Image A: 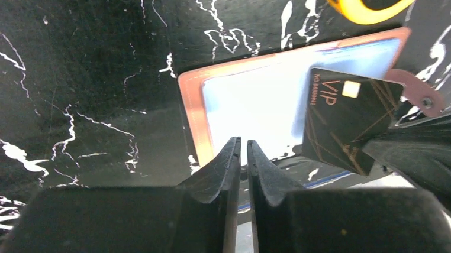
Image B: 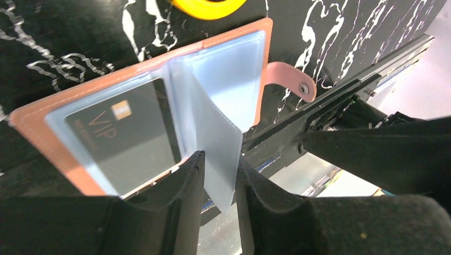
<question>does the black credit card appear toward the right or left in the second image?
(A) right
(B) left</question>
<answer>B</answer>
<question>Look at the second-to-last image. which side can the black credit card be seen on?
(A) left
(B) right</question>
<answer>B</answer>
